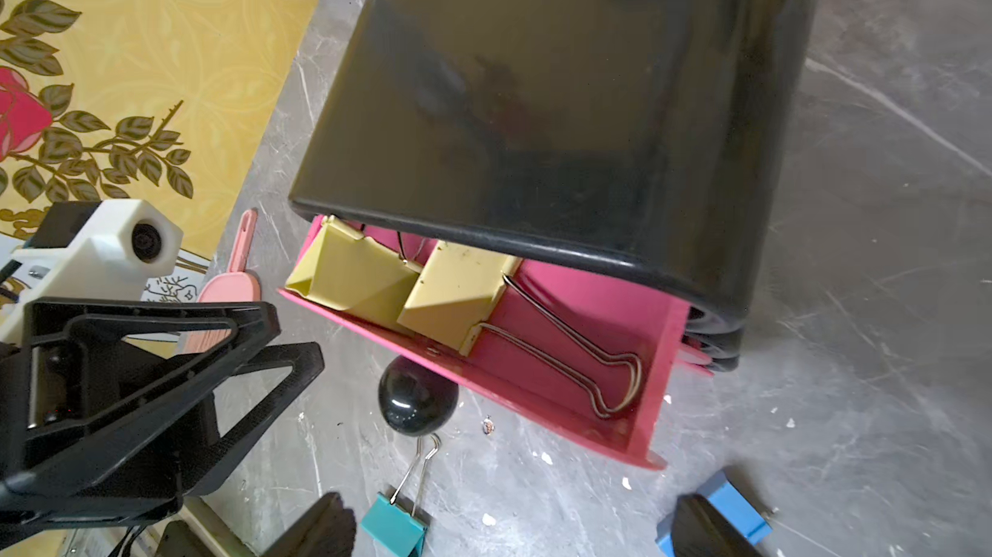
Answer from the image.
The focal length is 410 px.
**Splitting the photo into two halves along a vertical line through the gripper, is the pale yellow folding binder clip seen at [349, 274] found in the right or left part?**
Left

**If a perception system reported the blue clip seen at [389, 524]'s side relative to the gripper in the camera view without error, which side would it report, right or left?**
Left

